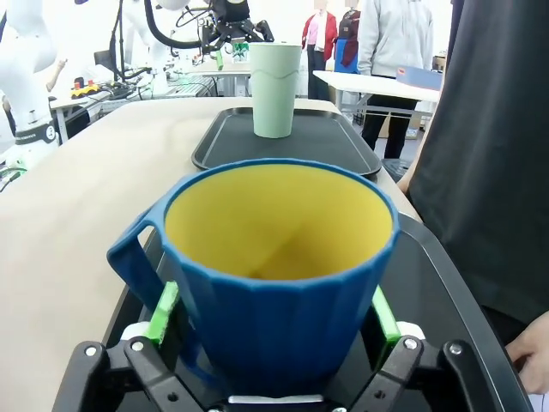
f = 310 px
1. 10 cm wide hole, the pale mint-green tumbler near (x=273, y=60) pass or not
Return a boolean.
true
